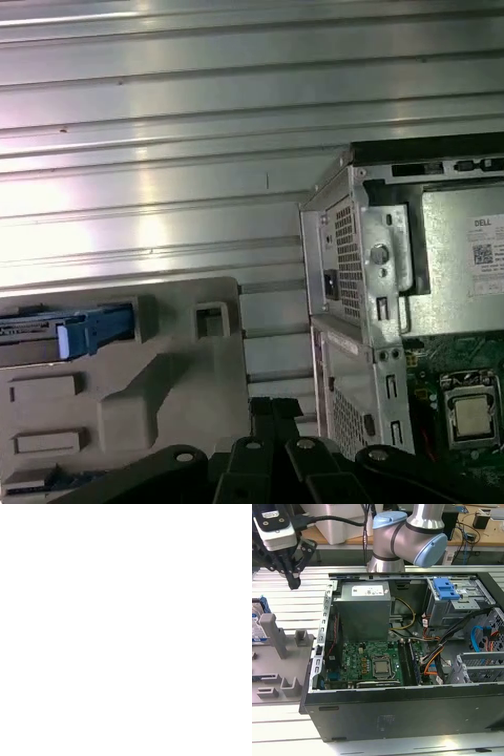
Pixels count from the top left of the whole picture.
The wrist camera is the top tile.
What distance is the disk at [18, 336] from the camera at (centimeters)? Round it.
About 21 cm from the camera.

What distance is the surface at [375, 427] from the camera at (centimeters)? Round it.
About 21 cm from the camera.

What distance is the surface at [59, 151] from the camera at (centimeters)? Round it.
About 37 cm from the camera.

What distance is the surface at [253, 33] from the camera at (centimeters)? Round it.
About 38 cm from the camera.

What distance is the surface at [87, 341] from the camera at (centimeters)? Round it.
About 22 cm from the camera.

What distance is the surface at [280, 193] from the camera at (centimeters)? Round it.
About 38 cm from the camera.

